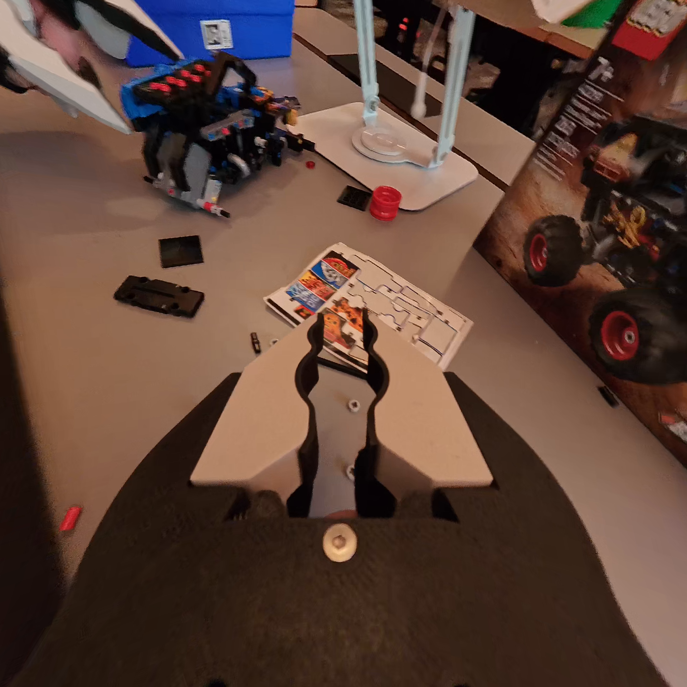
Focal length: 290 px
[request] If I drew a straight line from the red wheel hub @ (385, 202) to the point at (10, 234), how long would it be? Report lengths in centimetres. Reply in plain English.
[reply] Around 32.0 centimetres, point to point.
[request] Can you tell if the red wheel hub @ (385, 202) is more than 70 centimetres away from the camera? Return a boolean.
[reply] false
[request] depth of the point at (164, 88)
Report lengths in centimetres. Reply in plain English.
[reply] About 20.3 centimetres.
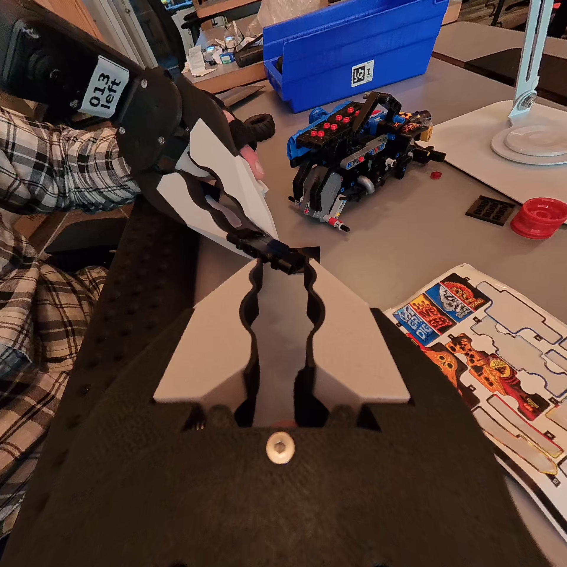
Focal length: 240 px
[request] If I drew a straight line from the white stand @ (527, 135) to the red wheel hub @ (540, 218), how long would it be? Report lengths in centimetres. Reply in plain English.
[reply] Around 15.4 centimetres, point to point.
[request] Can you tell if the point at (286, 221) is more than 10 centimetres away from the camera? Return a boolean.
[reply] true
[request] depth of the white stand @ (527, 135)
Report lengths in centimetres. Reply in plain English.
[reply] About 27.1 centimetres.
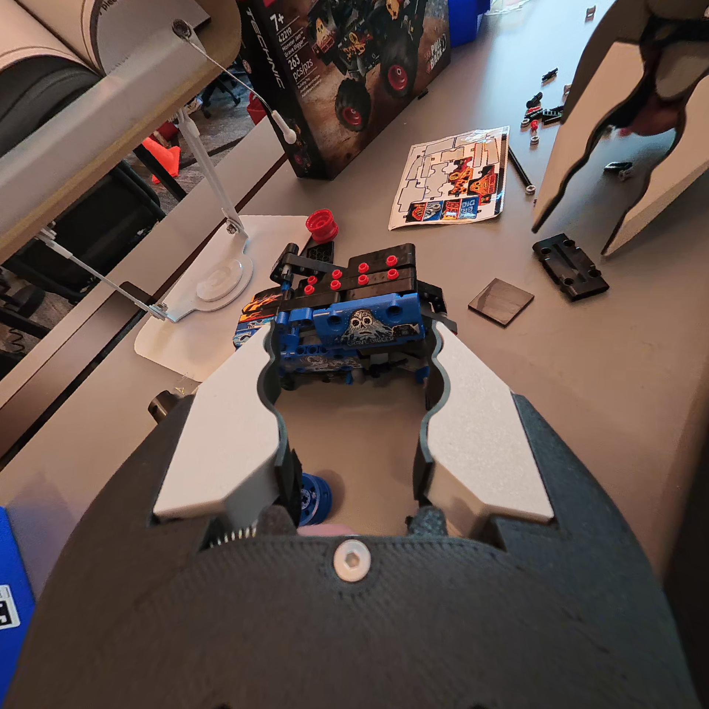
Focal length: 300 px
[request] If I drew a straight line from the point at (70, 700) to the point at (632, 333), how long would it be? Report lengths in centimetres. Reply in plain English.
[reply] Around 25.9 centimetres, point to point.
[request] Can you tell if the point at (422, 17) is more than 20 centimetres away from the camera? Return a boolean.
[reply] true
[request] depth of the half-built truck @ (345, 307)
Report lengths in centimetres. Reply in plain English.
[reply] About 15.1 centimetres.
